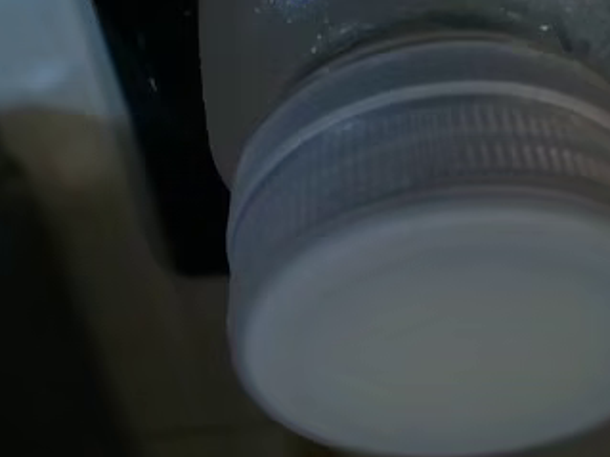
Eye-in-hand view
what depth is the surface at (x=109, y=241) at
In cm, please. 86
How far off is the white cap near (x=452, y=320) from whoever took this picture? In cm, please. 7
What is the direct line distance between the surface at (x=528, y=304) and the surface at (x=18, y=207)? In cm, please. 85
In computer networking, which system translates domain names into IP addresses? DNS (Domain Name System)
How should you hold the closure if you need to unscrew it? Grip its ridged sides and twist
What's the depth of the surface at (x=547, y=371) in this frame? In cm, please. 7
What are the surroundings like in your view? Dim and blurry, with dark and beige areas
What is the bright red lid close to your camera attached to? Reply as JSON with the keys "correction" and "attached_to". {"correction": "the lid is whitish, not bright red", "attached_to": "a translucent container"}
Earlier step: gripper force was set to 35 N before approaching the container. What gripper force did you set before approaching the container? 35 N
